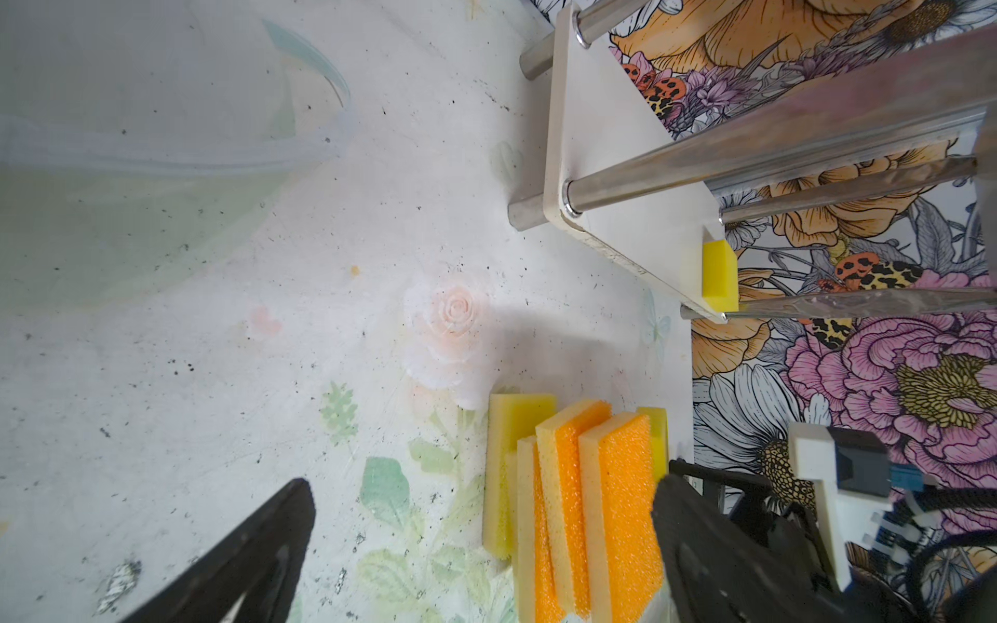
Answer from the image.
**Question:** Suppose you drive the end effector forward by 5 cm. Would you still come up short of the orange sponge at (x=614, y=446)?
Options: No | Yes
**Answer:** Yes

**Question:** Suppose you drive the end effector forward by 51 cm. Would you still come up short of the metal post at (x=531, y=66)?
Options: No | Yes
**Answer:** No

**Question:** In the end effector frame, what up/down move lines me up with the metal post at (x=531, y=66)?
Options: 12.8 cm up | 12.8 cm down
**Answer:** 12.8 cm up

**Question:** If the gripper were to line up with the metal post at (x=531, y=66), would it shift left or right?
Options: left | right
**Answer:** right

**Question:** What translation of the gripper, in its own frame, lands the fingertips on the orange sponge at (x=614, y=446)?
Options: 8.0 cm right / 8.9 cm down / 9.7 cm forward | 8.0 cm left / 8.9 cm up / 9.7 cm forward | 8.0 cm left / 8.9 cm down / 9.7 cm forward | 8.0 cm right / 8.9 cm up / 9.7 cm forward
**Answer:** 8.0 cm right / 8.9 cm down / 9.7 cm forward

